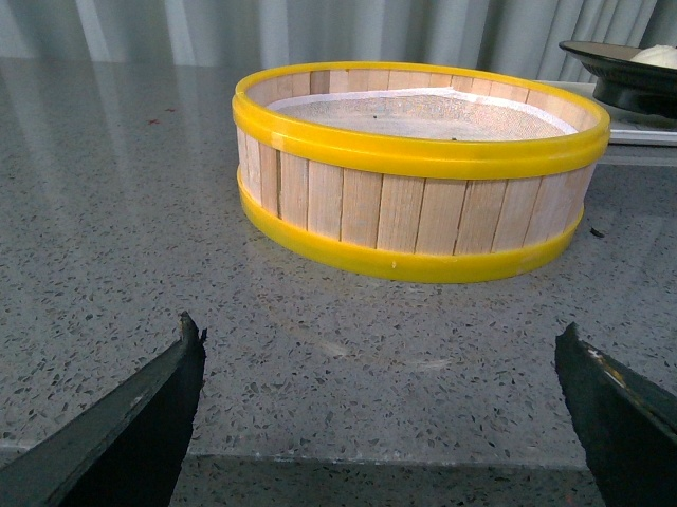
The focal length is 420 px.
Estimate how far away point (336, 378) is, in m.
0.148
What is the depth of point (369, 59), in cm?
70.1
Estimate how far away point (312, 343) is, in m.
0.162
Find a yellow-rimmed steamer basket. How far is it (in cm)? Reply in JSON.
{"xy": [377, 205], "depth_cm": 18.3}
